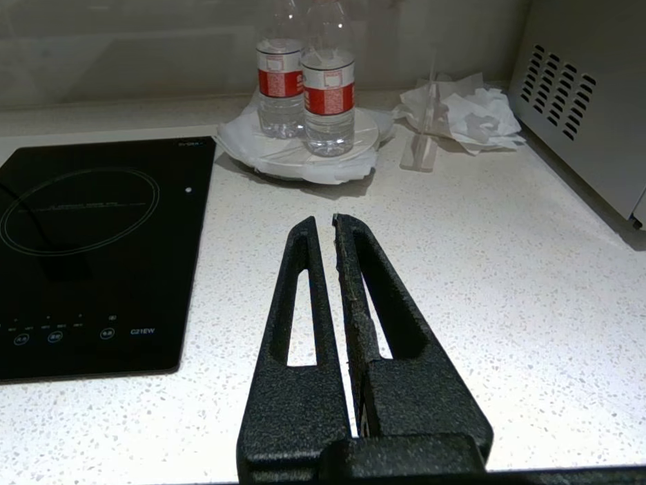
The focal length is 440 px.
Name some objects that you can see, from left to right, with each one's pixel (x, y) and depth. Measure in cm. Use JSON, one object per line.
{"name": "crumpled white tissue", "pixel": [242, 138], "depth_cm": 59.6}
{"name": "crumpled white tissue", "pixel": [480, 118], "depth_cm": 64.2}

